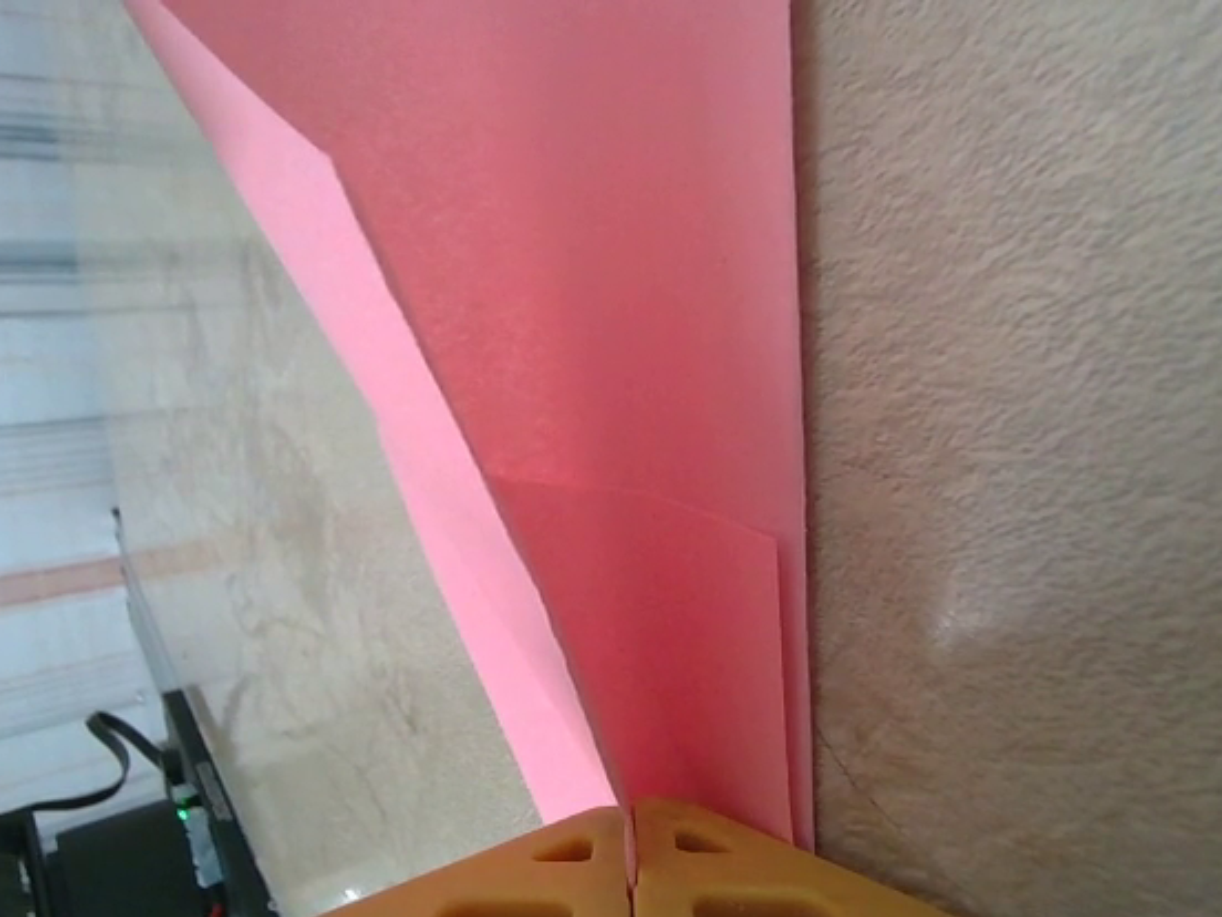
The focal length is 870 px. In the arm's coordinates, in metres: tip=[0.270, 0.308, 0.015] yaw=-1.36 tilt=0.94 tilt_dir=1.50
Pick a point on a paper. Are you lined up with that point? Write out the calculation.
Paper: pixel (565, 176)
Where the gripper would land if lowered straight down: (682, 821)
Offset right in the image ≈ -0.015 m
Offset up in the image ≈ 0.070 m
Image right, in the arm's axes = (cos(yaw), sin(yaw)) = (cos(-1.36), sin(-1.36)) = (0.209, -0.978)
Image up, in the arm's axes = (-sin(yaw), cos(yaw)) = (0.978, 0.209)
Move = offset right * image right + offset up * image up = -0.015 * (0.209, -0.978) + 0.070 * (0.978, 0.209) = (0.065, 0.029) m
Target = tip + move = (0.270, 0.308) + (0.065, 0.029) = (0.335, 0.337) m
Distance to move = sqrt(0.065^2 + 0.029^2) = 0.071 m
Lined up (within 0.02 m)? 0.071 >= 0.02, so no
